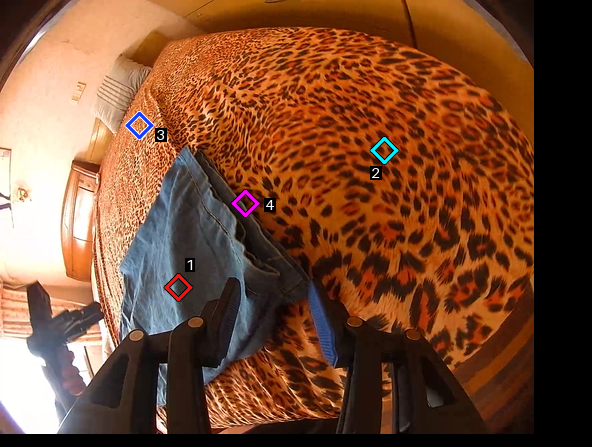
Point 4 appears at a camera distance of 17.0 cm.
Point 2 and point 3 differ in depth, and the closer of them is point 2.
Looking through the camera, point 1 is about 18.8 cm away.
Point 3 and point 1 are 54.7 cm apart.
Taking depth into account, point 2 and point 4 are 11.5 cm apart.
